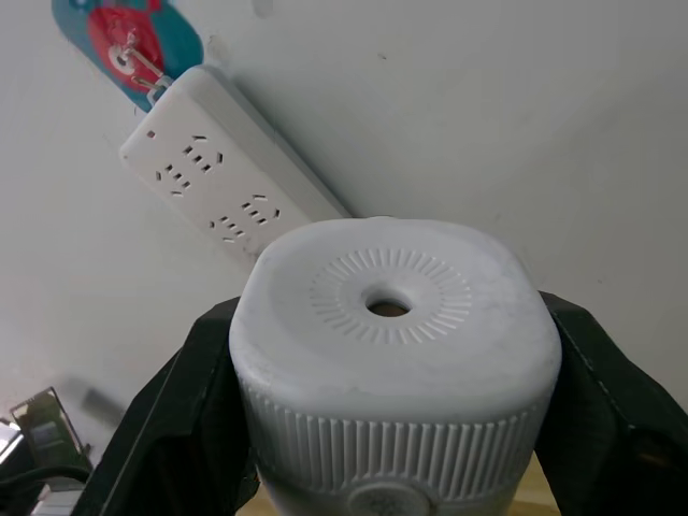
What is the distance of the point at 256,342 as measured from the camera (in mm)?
64

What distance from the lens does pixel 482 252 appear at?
0.278ft

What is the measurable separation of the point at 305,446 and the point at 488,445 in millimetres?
27

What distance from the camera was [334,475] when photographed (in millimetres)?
63

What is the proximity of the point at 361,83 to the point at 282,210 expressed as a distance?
0.289 feet

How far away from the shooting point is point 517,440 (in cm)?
6.3

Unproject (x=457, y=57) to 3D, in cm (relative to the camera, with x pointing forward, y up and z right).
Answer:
(21.1, 10.2, 5.7)

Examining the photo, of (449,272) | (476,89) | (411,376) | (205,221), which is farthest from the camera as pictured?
(205,221)

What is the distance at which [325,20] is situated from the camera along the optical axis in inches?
8.65

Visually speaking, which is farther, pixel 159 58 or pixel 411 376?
pixel 159 58

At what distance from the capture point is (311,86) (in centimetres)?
24.6

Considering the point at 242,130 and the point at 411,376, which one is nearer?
the point at 411,376

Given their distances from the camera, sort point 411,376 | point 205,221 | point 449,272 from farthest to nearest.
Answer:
point 205,221, point 449,272, point 411,376

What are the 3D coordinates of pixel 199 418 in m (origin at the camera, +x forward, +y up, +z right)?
(0.058, -0.022, -0.020)

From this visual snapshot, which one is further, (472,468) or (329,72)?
(329,72)

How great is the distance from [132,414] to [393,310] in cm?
4.7

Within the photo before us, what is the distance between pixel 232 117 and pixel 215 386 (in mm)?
203

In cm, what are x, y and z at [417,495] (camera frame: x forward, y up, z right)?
(6.4, -3.7, 1.1)

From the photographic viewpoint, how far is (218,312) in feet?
0.279

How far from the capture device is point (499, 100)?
21.8 centimetres

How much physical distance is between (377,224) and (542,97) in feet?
0.545

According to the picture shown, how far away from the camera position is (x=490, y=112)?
0.732 feet

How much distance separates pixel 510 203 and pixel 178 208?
8.34 inches
